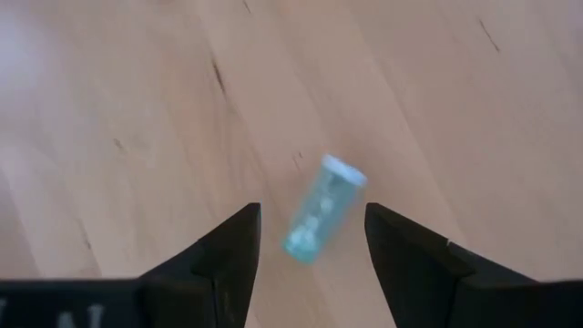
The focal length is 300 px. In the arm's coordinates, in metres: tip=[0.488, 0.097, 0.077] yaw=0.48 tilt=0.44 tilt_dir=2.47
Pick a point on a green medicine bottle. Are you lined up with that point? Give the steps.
Green medicine bottle: at (321, 211)
Where the gripper would land: (332, 197)
Offset right in the image: about -0.007 m
Offset up in the image: about -0.010 m
Image right, in the arm's axes = (cos(yaw), sin(yaw)) = (cos(0.48), sin(0.48)) = (0.887, 0.462)
Image up, in the arm's axes = (-sin(yaw), cos(yaw)) = (-0.462, 0.887)
Move = offset right * image right + offset up * image up = -0.007 * (0.887, 0.462) + (-0.010) * (-0.462, 0.887) = (-0.002, -0.012) m
New position = tip + move = (0.488, 0.097) + (-0.002, -0.012) = (0.486, 0.085) m
Distance to move = sqrt((-0.002)^2 + (-0.012)^2) = 0.012 m
Lined up (within 0.02 m)? 0.012 < 0.02, so yes
